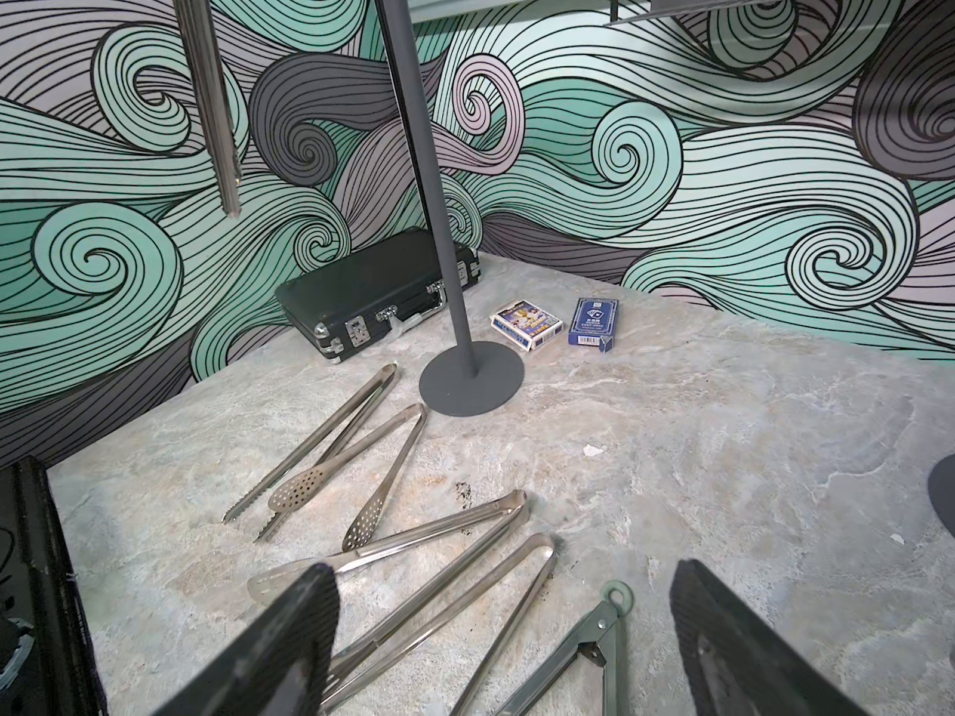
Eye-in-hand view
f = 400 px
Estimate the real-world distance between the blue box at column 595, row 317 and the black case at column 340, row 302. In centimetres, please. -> 39.2 cm
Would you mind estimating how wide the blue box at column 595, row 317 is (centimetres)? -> 6.3 cm
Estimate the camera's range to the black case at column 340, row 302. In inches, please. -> 24.7 in
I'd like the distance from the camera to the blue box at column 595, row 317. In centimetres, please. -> 59.9 cm
